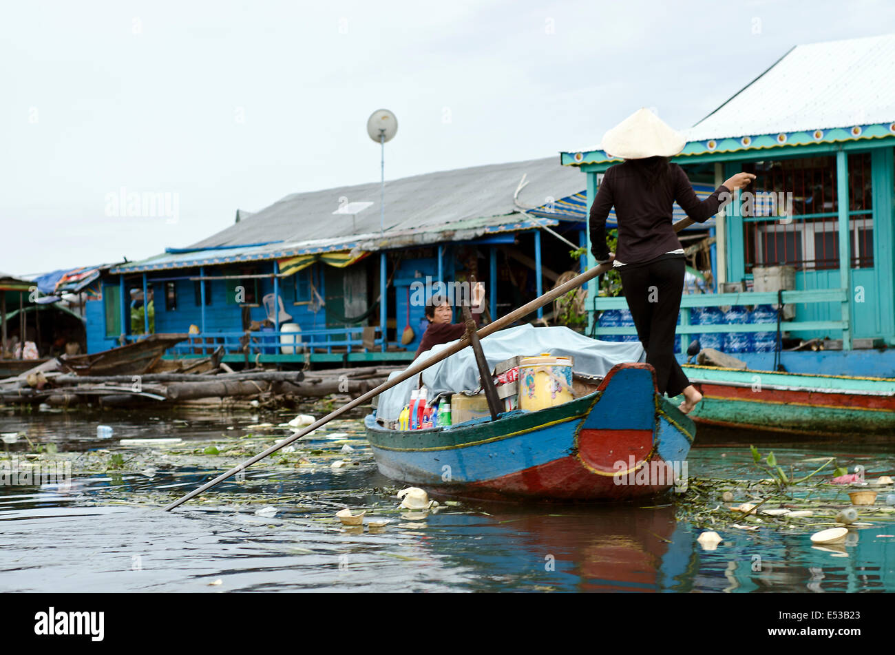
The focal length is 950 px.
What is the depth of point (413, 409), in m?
8.156
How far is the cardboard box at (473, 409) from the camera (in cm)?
750.4
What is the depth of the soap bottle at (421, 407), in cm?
805.5
